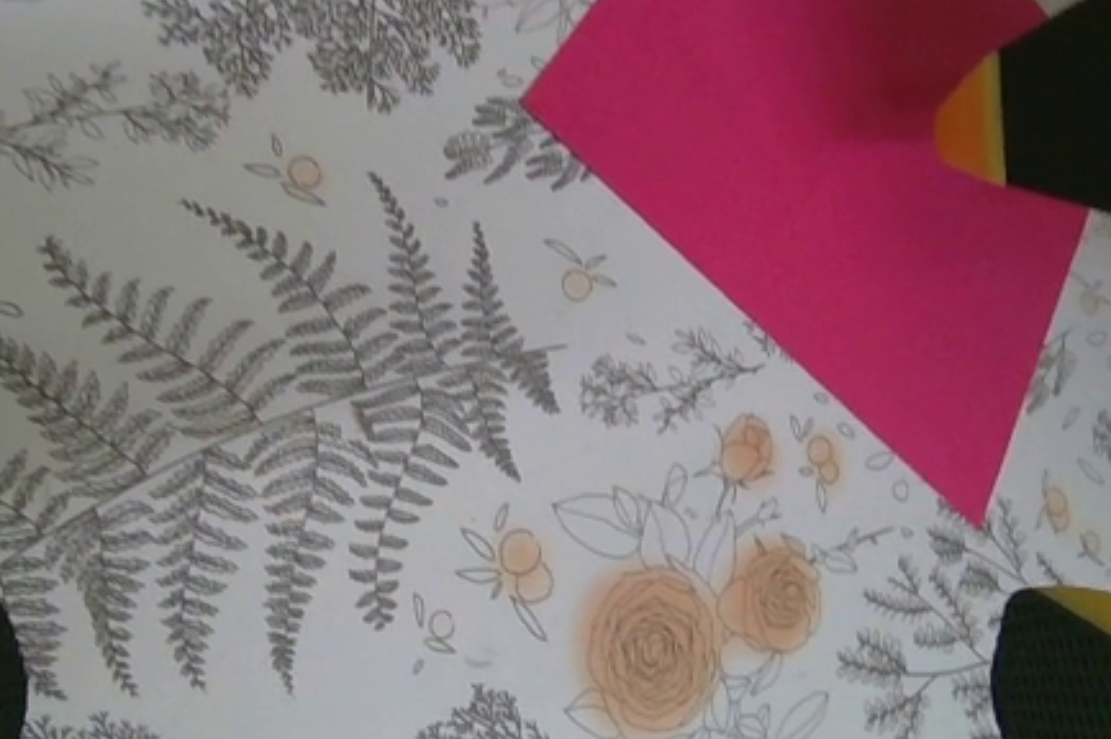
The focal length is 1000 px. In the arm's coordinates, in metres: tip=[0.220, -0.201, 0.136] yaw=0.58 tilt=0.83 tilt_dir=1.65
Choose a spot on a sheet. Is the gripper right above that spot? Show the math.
Sheet: pixel (812, 144)
Going straight down, the gripper lands at: (218, 584)
Gap right in the image: about 0.169 m
Gap up in the image: about 0.120 m
Image right, in the arm's axes = (cos(yaw), sin(yaw)) = (cos(0.58), sin(0.58)) = (0.836, 0.548)
Image up, in the arm's axes = (-sin(yaw), cos(yaw)) = (-0.548, 0.836)
Move = gap right * image right + gap up * image up = 0.169 * (0.836, 0.548) + 0.120 * (-0.548, 0.836) = (0.076, 0.193) m
New position = tip + move = (0.220, -0.201) + (0.076, 0.193) = (0.296, -0.008) m
Length of the move = sqrt(0.076^2 + 0.193^2) = 0.207 m
Lined up (within 0.02 m)? 0.207 >= 0.02, so no
